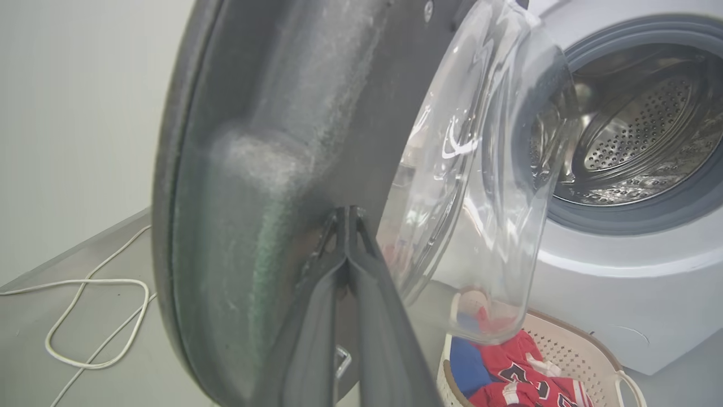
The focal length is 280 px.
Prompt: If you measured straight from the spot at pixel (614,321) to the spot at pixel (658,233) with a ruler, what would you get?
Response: 21.2 cm

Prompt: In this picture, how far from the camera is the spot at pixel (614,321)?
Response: 53.7 cm

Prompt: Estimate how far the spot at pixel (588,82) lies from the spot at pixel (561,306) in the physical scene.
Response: 55.6 cm

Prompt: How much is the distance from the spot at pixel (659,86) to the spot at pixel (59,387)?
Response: 142.4 cm

